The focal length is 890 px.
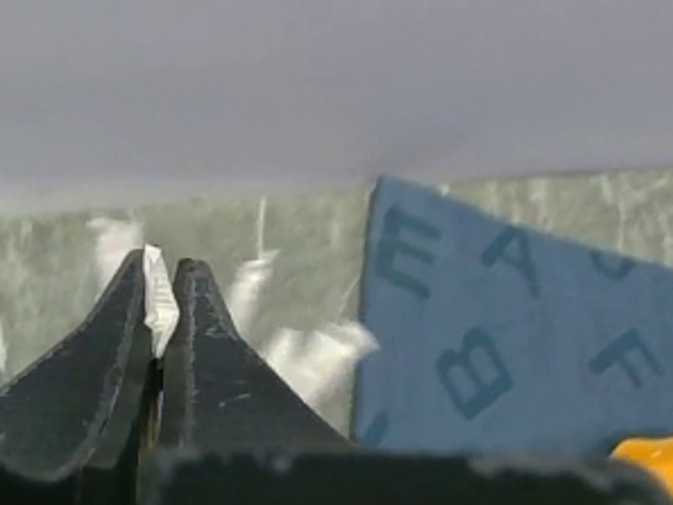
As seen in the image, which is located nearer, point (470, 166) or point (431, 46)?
point (431, 46)

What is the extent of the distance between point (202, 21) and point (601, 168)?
456 mm

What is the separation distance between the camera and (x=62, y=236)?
50.7 centimetres

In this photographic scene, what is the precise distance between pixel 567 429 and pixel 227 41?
35.6 centimetres

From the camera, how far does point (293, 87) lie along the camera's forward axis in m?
0.48

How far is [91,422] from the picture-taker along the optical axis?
8.0 cm

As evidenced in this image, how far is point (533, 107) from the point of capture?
601mm

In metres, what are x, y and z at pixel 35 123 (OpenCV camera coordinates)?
(-0.155, -0.066, 0.439)

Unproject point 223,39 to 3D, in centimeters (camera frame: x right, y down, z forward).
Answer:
(-5.4, -10.2, 41.7)

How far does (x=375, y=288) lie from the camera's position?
0.59m

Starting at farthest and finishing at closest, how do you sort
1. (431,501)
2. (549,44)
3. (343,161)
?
(343,161) → (549,44) → (431,501)

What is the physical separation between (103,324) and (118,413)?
0.03 metres

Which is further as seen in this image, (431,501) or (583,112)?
(583,112)

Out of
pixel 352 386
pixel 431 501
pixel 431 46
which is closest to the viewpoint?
pixel 431 501

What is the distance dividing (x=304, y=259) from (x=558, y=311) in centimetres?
19.5

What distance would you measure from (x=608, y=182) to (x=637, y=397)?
0.18 m

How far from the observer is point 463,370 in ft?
1.96

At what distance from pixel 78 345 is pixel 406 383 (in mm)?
479

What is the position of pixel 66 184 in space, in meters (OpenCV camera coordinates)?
(-0.161, -0.040, 0.513)

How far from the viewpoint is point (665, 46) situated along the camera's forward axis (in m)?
0.57

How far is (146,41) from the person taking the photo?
39.9 centimetres

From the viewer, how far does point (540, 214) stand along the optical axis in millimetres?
702

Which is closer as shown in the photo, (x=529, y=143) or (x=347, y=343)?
(x=347, y=343)
